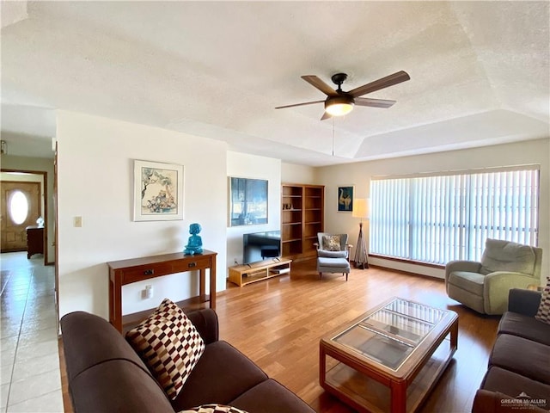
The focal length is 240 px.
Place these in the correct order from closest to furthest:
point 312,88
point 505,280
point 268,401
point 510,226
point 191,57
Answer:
1. point 268,401
2. point 191,57
3. point 312,88
4. point 505,280
5. point 510,226

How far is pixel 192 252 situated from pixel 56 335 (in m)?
1.58

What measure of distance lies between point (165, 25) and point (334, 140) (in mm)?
3235

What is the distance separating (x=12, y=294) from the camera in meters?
3.64

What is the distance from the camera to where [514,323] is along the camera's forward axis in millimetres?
1985

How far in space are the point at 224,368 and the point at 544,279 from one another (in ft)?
15.7

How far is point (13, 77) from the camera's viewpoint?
1948 millimetres

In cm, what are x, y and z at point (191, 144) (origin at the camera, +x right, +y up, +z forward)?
(-120, 89, 347)

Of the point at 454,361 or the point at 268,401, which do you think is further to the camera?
the point at 454,361

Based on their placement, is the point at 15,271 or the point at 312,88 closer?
the point at 312,88

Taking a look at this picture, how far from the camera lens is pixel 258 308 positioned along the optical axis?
130 inches

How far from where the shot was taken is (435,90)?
8.15ft

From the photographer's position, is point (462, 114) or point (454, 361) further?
point (462, 114)

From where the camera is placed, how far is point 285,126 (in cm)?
350

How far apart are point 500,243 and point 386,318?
2424 mm

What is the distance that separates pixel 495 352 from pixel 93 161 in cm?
400

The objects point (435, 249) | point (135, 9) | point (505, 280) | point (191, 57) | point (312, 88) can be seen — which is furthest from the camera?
point (435, 249)

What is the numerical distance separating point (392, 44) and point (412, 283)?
3980mm

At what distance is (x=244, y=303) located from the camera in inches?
136

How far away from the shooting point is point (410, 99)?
269cm

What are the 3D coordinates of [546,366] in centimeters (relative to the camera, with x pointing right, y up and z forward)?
(165, -96, 147)

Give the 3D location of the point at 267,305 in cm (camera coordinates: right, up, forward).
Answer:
(-10, -138, 340)

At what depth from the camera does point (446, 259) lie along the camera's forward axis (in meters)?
4.49
